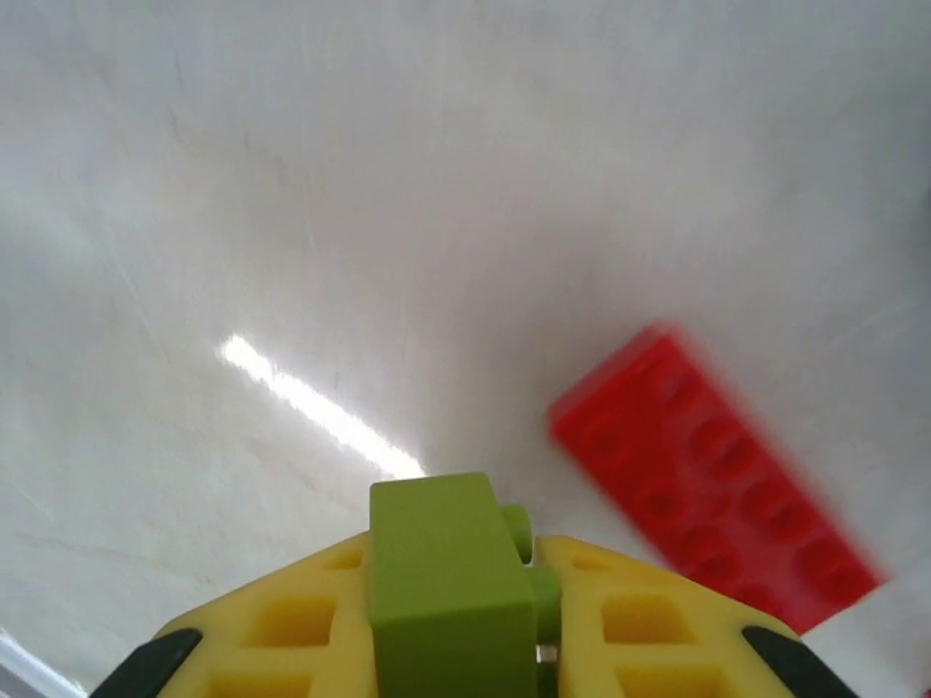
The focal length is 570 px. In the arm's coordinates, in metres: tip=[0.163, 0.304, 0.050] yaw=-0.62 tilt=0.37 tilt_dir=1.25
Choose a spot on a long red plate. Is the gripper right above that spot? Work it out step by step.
Long red plate: pixel (713, 466)
Spot straight below the gripper: (487, 480)
Gap right in the image ≈ 0.044 m
Gap up in the image ≈ 0.011 m
Image right, in the arm's axes = (cos(yaw), sin(yaw)) = (cos(-0.62), sin(-0.62)) = (0.814, -0.581)
Image up, in the arm's axes = (-sin(yaw), cos(yaw)) = (0.581, 0.814)
Move = gap right × image right + gap up × image up = 0.044 × (0.814, -0.581) + 0.011 × (0.581, 0.814) = (0.042, -0.017) m
Target = tip + move = (0.163, 0.304) + (0.042, -0.017) = (0.205, 0.287) m
Length of the move = √(0.042² + (-0.017)²) = 0.045 m
Lined up (within 0.02 m)? 0.045 ≥ 0.02, so no
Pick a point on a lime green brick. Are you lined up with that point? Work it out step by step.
Lime green brick: pixel (437, 560)
Spot straight below the gripper: (487, 480)
Gap right in the image ≈ -0.002 m
Gap up in the image ≈ 0.012 m (as if seen from straight overhead; perspective puts the point's pixel below the landing spot)
Image right, in the arm's axes = (cos(yaw), sin(yaw)) = (cos(-0.62), sin(-0.62)) = (0.814, -0.581)
Image up, in the arm's axes = (-sin(yaw), cos(yaw)) = (0.581, 0.814)
Move = gap right × image right + gap up × image up = -0.002 × (0.814, -0.581) + 0.012 × (0.581, 0.814) = (0.005, 0.011) m
Target = tip + move = (0.163, 0.304) + (0.005, 0.011) = (0.168, 0.315) m
Length of the move = √(0.005² + 0.011²) = 0.012 m
Lined up (within 0.02 m)? 0.012 < 0.02, so yes
